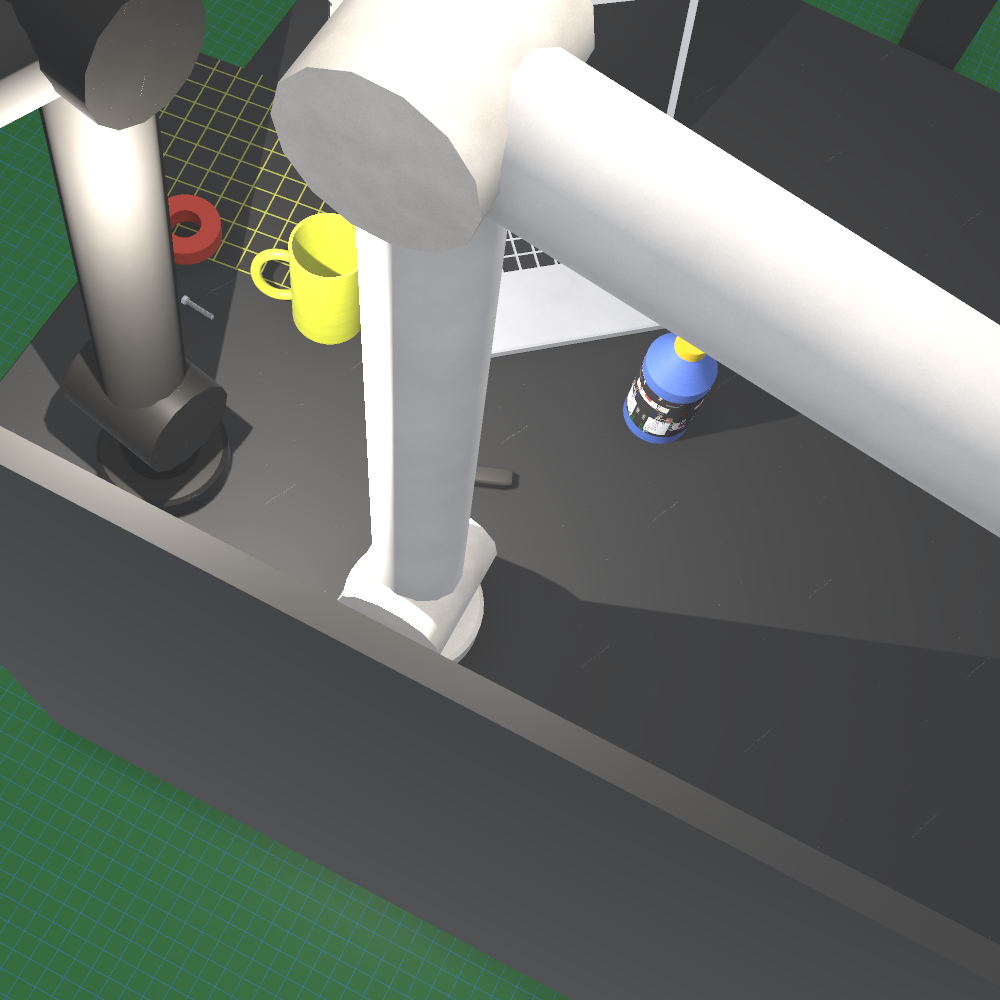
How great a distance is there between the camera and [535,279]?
125.9cm

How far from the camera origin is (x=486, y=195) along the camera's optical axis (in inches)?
18.87

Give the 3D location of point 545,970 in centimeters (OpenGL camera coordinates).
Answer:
(5.8, -59.7, -158.6)

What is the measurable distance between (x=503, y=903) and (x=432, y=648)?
394 mm

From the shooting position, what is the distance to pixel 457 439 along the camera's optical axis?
73.7cm

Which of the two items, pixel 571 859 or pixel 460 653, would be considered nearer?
pixel 571 859

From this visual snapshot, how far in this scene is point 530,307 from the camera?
124.5 cm

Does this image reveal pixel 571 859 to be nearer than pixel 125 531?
No

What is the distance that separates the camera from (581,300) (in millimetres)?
1255

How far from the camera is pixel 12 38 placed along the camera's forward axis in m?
0.64

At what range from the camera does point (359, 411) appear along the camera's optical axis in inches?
46.93

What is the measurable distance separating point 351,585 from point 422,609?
0.207ft

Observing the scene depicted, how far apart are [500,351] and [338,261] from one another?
178mm

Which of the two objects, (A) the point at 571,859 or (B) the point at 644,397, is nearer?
(A) the point at 571,859

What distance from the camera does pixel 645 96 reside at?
127.7cm

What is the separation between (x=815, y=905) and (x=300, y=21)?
1.08 metres

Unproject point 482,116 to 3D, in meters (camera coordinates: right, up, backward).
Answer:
(-0.007, 0.142, -0.464)

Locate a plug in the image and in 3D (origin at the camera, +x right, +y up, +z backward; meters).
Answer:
(493, 477), at (-0.006, 0.021, -1.166)
